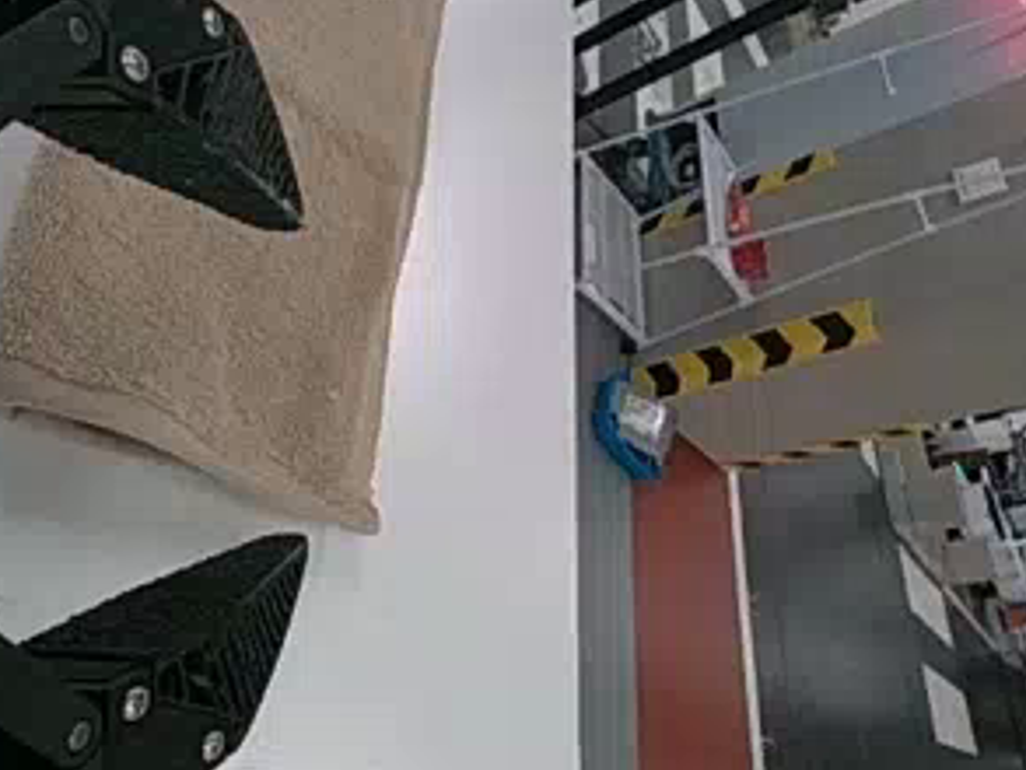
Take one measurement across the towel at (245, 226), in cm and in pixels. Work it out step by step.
Physical size ≈ 16.5 cm
Endpoints: (21, 198), (403, 247)
Size in the image = √((403 - 21)² + (247 - 198)²) = 385 px
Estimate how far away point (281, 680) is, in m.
0.290
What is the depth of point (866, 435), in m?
2.794
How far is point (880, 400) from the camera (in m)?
2.561
